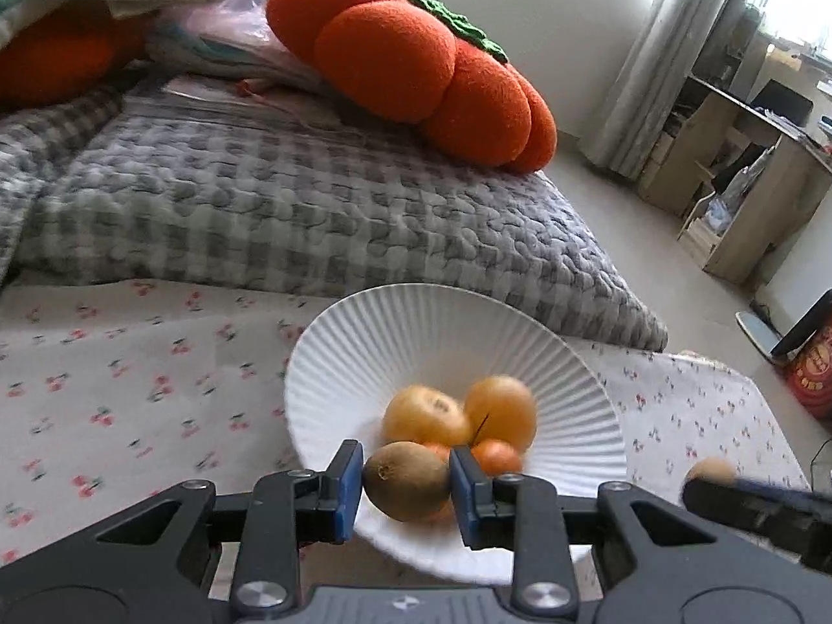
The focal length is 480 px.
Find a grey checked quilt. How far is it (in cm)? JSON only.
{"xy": [87, 191], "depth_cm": 28.7}
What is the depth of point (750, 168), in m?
1.418
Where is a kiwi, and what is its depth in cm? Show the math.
Pixel: (403, 477)
Edges: (383, 511), (430, 449)
Span in pixels = √((430 − 383)² + (511 − 449)²) = 78 px
Real span ≈ 2.3 cm
Distance = focal length × real span / span in pixels = 480 × 2.3 / 78 = 14.2 cm
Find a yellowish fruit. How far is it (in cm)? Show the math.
Pixel: (500, 407)
Edges: (464, 401), (536, 421)
Span in pixels = √((536 − 464)² + (421 − 401)²) = 75 px
Real span ≈ 4.4 cm
Distance = focal length × real span / span in pixels = 480 × 4.4 / 75 = 28.2 cm
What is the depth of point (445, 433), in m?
0.253
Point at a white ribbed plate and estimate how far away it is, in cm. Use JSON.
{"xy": [381, 340], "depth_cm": 31.3}
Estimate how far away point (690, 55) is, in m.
1.677
